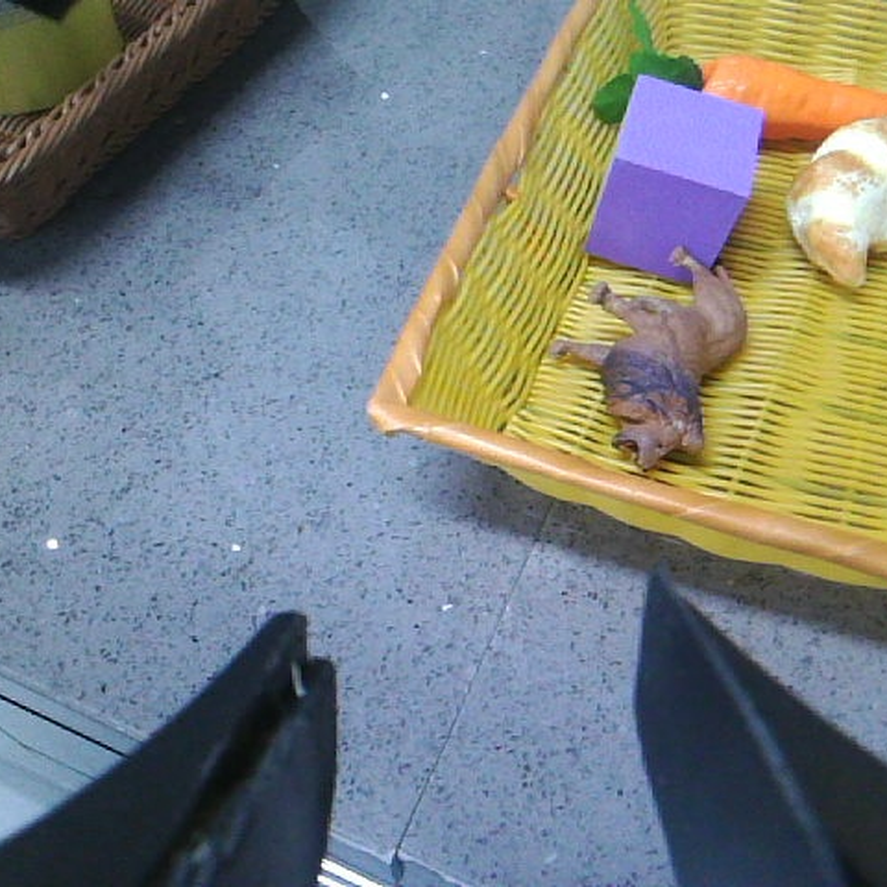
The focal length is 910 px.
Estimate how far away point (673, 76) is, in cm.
45.6
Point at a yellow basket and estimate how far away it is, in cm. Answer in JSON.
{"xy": [884, 424], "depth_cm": 38.3}
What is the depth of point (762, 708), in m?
0.08
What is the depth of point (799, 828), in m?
0.07
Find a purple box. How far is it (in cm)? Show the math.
Location: (679, 183)
Edges: (651, 271), (706, 95)
Apparent size = √((706 − 651)² + (271 − 95)²) = 184 px
Real size ≈ 8.1 cm
Depth = focal length × real size / apparent size = 910 × 8.1 / 184 = 40.1 cm
